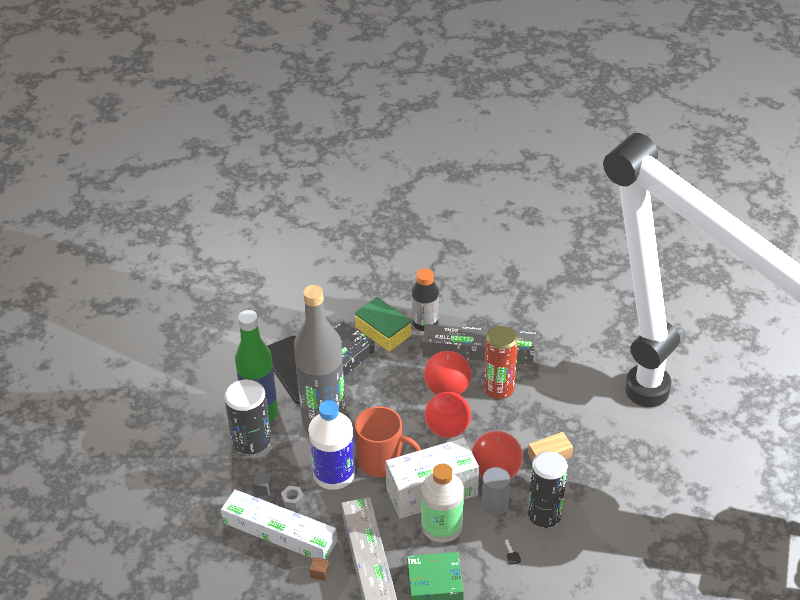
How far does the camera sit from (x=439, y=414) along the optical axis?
2166 millimetres

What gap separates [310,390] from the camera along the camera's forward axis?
84.38 inches

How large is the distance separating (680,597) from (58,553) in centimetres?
95.8

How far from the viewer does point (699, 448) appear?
2188 mm

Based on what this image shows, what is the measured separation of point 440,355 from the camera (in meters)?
2.246

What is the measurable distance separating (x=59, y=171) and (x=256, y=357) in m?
0.837

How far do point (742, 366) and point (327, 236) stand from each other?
0.820 m

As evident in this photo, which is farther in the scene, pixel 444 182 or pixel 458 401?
pixel 444 182

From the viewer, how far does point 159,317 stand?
2422mm

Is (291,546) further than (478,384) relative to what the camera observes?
No

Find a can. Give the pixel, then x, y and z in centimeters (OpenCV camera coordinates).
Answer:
(547, 489), at (22.4, 28.7, 200.4)

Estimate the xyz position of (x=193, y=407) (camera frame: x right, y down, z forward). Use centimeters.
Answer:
(-35.4, 18.4, 226.7)

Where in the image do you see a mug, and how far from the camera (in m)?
[379, 430], 2.184 m

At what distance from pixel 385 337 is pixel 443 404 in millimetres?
216

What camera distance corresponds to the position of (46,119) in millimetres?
2852

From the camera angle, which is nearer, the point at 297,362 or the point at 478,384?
the point at 297,362

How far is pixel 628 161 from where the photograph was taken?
1953mm

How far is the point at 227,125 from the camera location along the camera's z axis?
2827 mm

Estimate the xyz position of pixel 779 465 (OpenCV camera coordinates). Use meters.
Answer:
(0.620, 0.271, 2.160)
